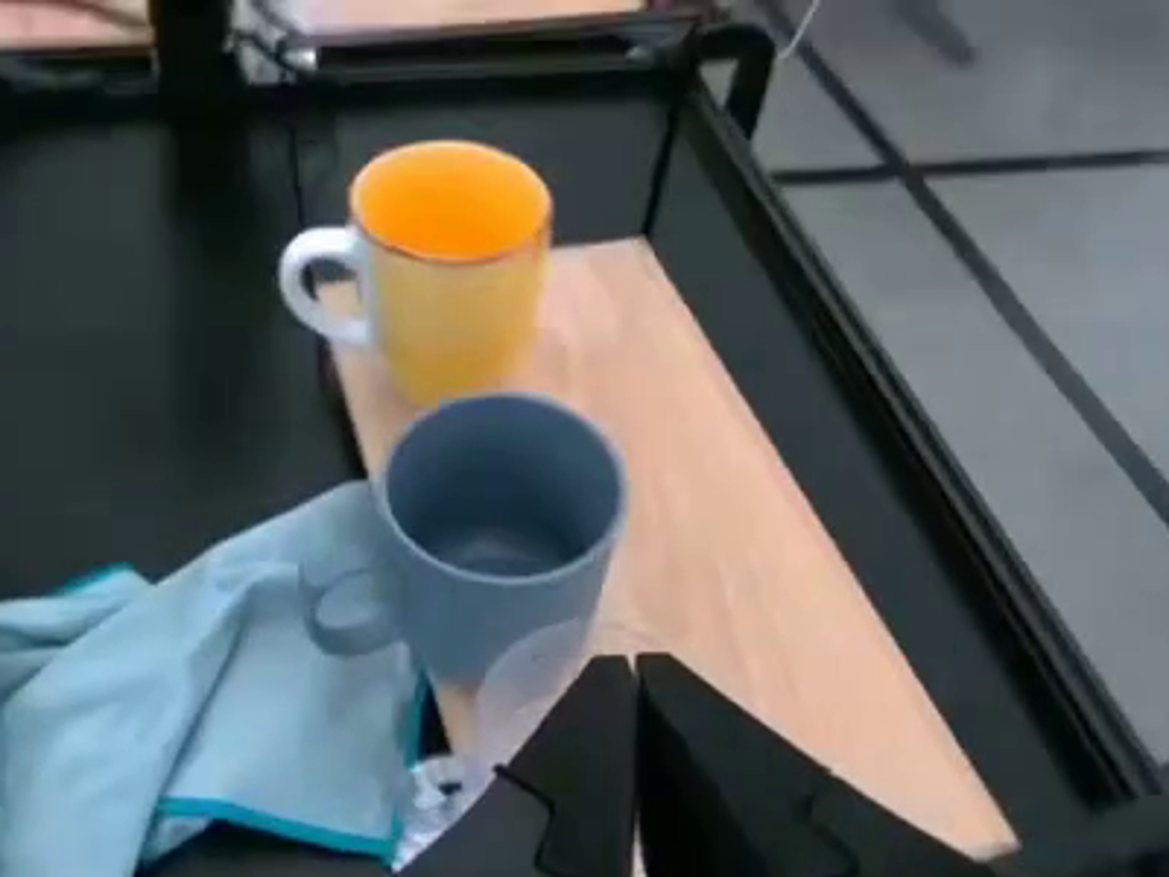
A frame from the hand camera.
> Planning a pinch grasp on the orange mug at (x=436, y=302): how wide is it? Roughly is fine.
0.10 m
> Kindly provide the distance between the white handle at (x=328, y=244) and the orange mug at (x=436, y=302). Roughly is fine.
0.05 m
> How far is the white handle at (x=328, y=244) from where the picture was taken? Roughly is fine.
0.40 m
